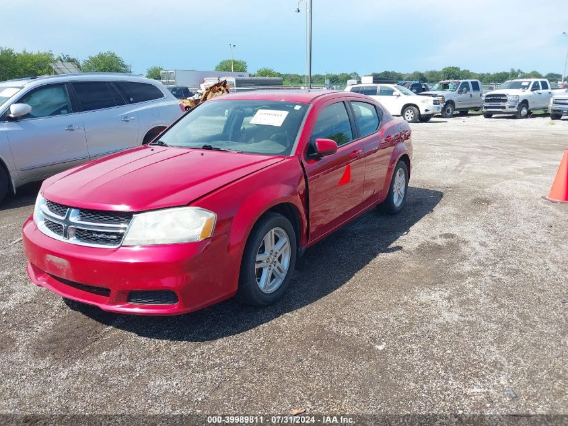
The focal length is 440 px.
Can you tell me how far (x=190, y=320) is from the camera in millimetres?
3327

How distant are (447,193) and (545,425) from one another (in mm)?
5278

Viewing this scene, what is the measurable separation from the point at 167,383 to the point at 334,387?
0.99 m

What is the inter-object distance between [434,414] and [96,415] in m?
1.82

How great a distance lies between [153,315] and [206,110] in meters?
2.47

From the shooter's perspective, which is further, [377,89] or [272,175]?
[377,89]

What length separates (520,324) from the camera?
3.27 metres

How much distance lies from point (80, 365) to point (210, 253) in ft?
3.52

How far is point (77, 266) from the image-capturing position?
2.90m

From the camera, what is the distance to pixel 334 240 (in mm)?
5054

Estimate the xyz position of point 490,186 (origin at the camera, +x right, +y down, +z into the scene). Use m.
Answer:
(3.55, -0.45, 7.63)

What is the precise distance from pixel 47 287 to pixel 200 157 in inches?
58.7

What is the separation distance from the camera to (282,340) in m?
3.06

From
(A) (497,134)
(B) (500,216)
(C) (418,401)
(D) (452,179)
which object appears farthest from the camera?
(A) (497,134)

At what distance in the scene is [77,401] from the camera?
98.7 inches

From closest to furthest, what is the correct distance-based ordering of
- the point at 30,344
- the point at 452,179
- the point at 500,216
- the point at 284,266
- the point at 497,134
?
1. the point at 30,344
2. the point at 284,266
3. the point at 500,216
4. the point at 452,179
5. the point at 497,134

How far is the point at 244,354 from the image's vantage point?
292 centimetres

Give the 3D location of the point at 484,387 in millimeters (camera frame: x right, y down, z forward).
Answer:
(1168, 1017, 2595)

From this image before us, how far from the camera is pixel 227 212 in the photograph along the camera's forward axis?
3012 mm

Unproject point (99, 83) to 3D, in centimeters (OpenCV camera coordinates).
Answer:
(-313, -220, 753)

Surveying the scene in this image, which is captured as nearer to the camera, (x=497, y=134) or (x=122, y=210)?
(x=122, y=210)

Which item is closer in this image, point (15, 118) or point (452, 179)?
point (15, 118)

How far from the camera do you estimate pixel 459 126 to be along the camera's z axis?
19.5m
